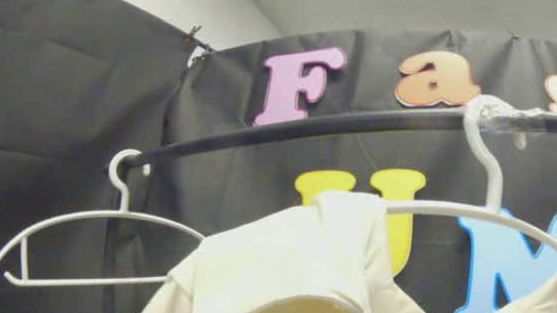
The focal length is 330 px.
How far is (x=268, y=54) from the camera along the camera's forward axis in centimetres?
125.0

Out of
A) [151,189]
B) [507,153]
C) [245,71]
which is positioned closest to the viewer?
[507,153]

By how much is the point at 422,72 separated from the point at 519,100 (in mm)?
325

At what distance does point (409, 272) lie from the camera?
0.649 m

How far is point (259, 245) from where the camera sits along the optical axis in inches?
5.39

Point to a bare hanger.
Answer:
(87, 248)

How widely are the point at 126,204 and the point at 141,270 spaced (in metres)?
0.637

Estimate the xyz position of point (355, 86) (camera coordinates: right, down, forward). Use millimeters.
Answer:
(234, -268, 1018)

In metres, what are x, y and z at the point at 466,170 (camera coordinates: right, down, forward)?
(0.492, 0.017, 0.751)

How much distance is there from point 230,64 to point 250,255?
1287 mm

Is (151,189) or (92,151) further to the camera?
(151,189)

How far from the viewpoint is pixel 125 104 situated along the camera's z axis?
1.083m

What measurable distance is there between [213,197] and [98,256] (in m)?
0.431

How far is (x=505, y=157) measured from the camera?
70.3cm

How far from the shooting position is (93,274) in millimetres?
805

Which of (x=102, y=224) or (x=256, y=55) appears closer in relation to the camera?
(x=102, y=224)

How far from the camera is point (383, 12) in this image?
7.951ft

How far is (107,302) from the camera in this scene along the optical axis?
399 millimetres
